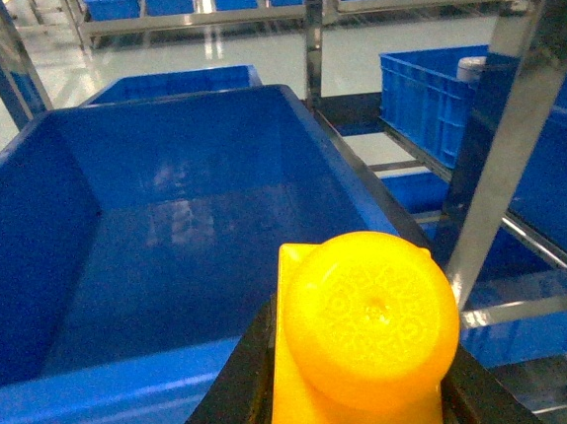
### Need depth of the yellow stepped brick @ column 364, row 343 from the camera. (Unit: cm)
6.1cm

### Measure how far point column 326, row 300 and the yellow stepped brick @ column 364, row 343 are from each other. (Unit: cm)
0.9cm

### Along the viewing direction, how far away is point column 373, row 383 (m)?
0.061m

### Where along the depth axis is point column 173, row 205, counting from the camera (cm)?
65.5cm

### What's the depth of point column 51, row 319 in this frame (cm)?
44.7cm

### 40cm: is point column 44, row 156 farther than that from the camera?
yes

